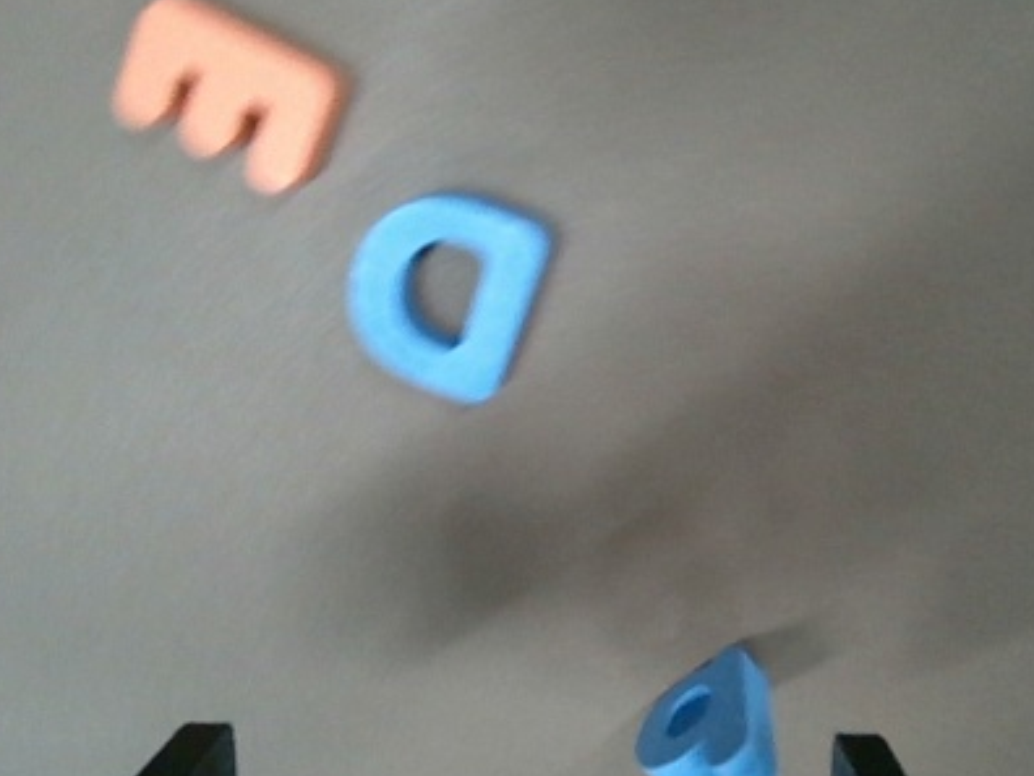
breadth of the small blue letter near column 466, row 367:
0.029 m.
